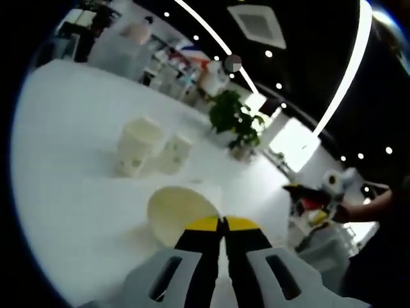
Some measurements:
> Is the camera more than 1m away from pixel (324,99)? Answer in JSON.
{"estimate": true}
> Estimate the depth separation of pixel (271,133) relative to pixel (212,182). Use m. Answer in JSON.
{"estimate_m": 4.703}
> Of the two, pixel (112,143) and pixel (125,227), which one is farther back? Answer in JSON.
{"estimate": "pixel (112,143)"}
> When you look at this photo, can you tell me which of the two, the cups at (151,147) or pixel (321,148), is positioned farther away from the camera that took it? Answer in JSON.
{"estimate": "pixel (321,148)"}
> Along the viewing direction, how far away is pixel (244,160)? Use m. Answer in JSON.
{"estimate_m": 0.828}
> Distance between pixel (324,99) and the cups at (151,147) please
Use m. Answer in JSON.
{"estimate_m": 4.167}
